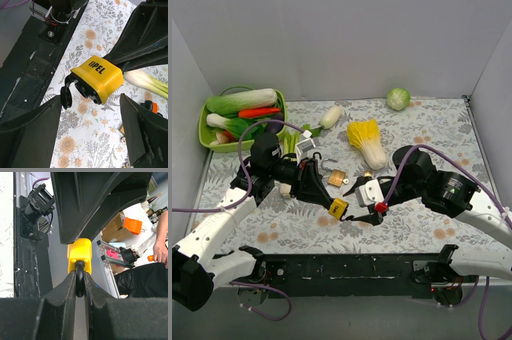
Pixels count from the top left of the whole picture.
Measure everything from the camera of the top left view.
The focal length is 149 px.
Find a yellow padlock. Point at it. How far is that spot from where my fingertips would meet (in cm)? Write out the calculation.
Where the fingertips would meet: pixel (90, 98), depth: about 14.9 cm
Yellow padlock: pixel (97, 78), depth: about 13.9 cm
Ahead = object depth - fingertip depth = 13.9 - 14.9 = -1.0 cm
Right of the fingertips: about 0.7 cm
Down from the fingertips: about -2.0 cm
Total distance = sqrt(ahead^2 + right^2 + down^2) = sqrt((-1.0)^2 + 0.7^2 + (-2.0)^2) = 2.3 cm
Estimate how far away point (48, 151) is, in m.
0.104
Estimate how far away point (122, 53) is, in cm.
15.5
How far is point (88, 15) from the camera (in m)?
0.535
